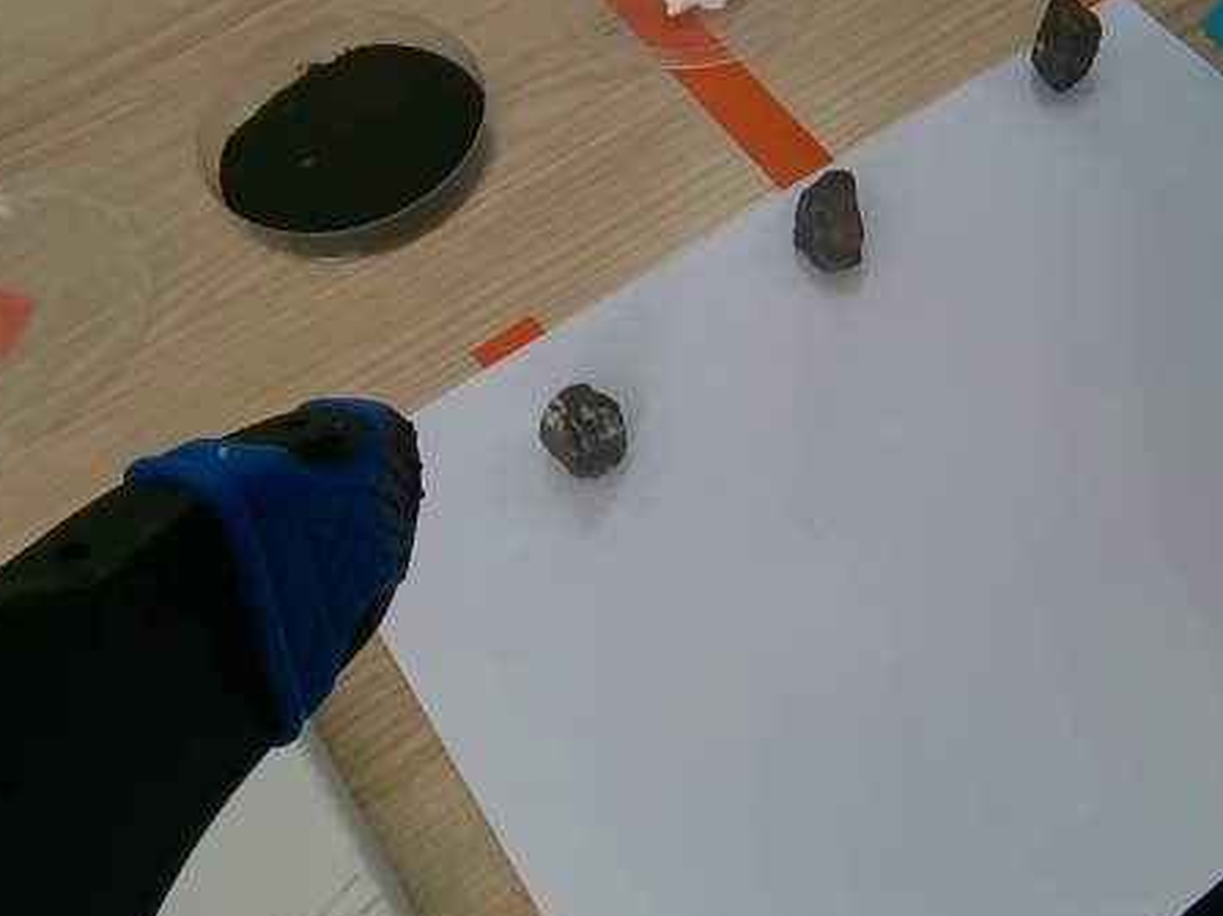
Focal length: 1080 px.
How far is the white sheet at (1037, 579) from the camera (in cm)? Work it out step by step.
True span ≈ 17.5 cm
Endpoints: (856, 276), (1217, 878)
Span in pixels = √((1217 − 856)² + (878 − 276)²) = 702 px
Distance from the camera = focal length × true span ÷ span in pixels = 1080 × 17.5 ÷ 702 = 26.9 cm
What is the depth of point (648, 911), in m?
0.234
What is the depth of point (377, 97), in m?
0.339
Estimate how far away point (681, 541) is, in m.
0.272
